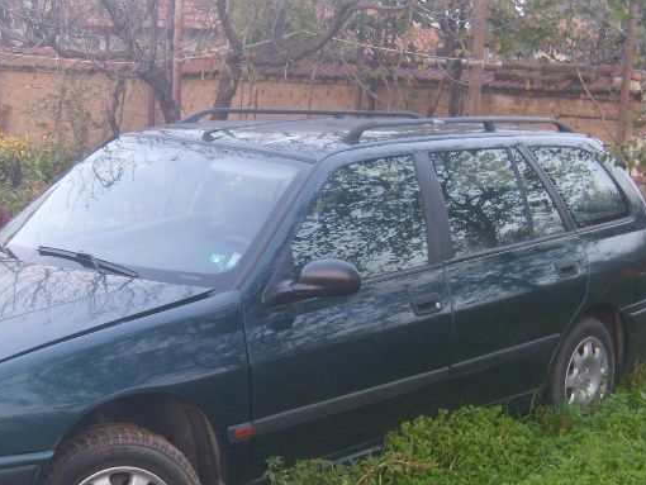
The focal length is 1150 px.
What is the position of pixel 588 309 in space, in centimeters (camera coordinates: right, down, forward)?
(138, 35, 611)

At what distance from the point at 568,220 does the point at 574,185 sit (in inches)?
11.7

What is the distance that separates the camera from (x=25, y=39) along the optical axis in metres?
9.88

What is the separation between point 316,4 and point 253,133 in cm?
424

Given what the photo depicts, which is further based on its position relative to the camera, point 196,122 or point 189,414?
point 196,122

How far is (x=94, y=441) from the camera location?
3.87 m

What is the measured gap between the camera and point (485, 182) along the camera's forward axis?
5703mm

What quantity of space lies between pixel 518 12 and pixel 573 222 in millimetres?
4619

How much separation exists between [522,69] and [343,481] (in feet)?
23.0

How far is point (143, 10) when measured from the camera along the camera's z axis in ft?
31.5

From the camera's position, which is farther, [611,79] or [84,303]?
[611,79]

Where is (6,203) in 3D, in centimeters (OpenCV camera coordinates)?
(-272, -34, 973)

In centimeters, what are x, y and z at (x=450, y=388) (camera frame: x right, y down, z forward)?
(57, 66, 521)

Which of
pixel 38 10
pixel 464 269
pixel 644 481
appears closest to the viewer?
pixel 644 481

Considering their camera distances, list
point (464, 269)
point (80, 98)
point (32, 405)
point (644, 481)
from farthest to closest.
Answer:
point (80, 98), point (464, 269), point (644, 481), point (32, 405)

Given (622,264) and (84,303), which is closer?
(84,303)

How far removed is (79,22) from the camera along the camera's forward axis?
9.63m

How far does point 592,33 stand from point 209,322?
7.36 meters

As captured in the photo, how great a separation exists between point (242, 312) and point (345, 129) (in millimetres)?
1443

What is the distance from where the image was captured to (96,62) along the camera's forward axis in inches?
383

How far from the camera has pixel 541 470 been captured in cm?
493

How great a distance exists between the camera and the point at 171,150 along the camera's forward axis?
17.7ft

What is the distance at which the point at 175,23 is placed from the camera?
9.43 m
